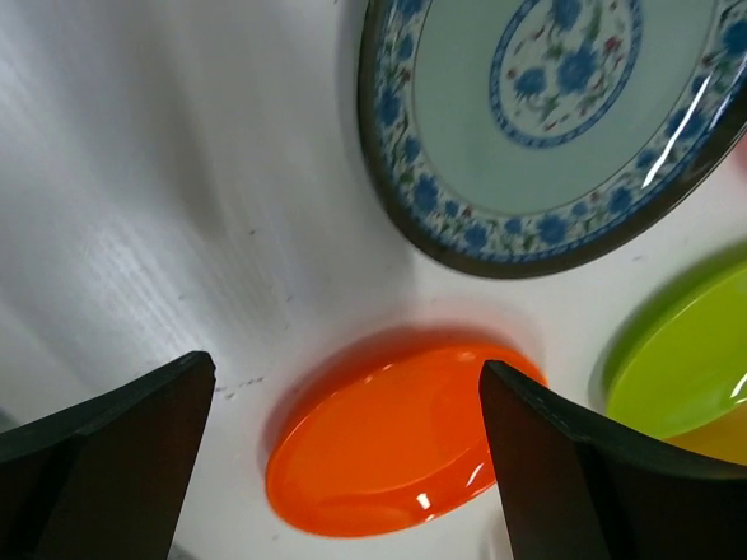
gripper tip distance to the orange plate seen at (390, 434) - 12 centimeters
jaw tip to the patterned plate seen at (555, 115) distance - 11 centimeters
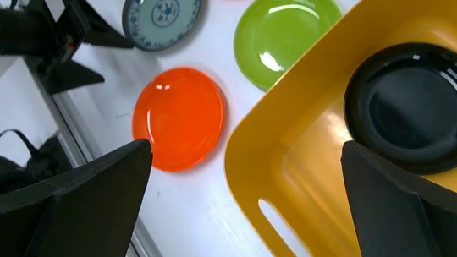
gripper tip distance to the bin seen at (318, 183) - 28 centimeters
